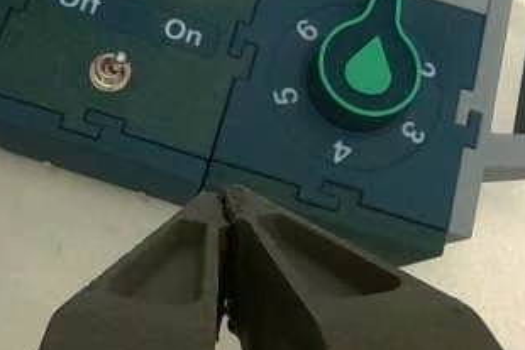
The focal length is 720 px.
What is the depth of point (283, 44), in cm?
30.7
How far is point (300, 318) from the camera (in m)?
0.085
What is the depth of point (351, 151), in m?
0.294
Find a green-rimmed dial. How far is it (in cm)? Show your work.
Pixel: (363, 80)
Endpoints: (338, 23), (414, 96)
Size in the image = √((414 − 338)² + (96 − 23)²) = 105 px
Real size ≈ 4.1 cm
Depth = focal length × real size / size in the image = 720 × 4.1 / 105 = 28.1 cm
